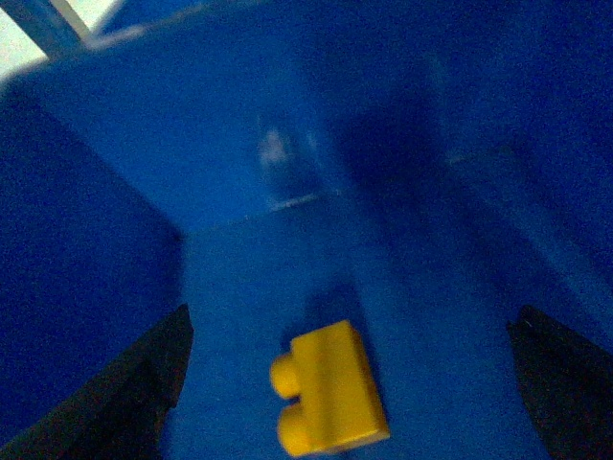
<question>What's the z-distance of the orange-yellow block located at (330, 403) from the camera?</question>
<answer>Approx. 200mm</answer>
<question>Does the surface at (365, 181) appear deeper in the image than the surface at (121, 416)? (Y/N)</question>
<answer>Y</answer>
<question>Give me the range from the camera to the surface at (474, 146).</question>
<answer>Approx. 323mm</answer>
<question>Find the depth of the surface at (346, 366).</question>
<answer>Approx. 216mm</answer>
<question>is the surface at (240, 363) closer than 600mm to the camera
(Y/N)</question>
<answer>Y</answer>
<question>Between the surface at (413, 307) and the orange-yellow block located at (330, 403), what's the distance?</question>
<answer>Approx. 93mm</answer>
